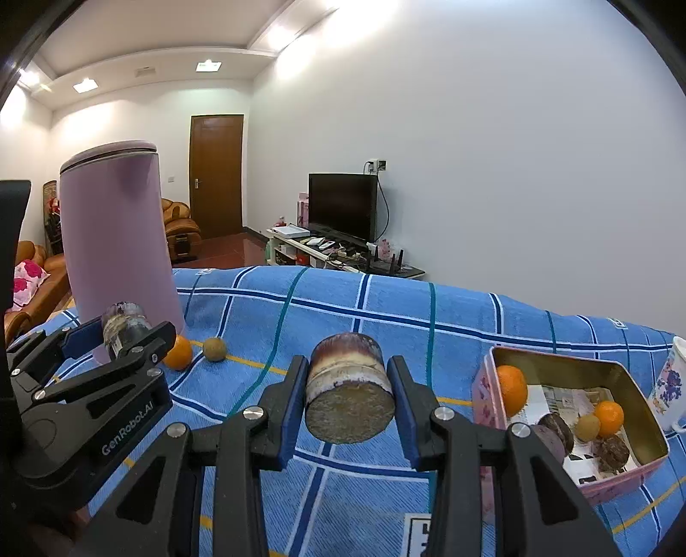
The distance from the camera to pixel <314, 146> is 217 cm.
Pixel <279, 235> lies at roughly 216 cm from the camera.
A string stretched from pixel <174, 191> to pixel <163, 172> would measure 38 cm.
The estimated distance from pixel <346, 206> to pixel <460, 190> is 82 cm.
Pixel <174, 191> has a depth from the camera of 321 cm.
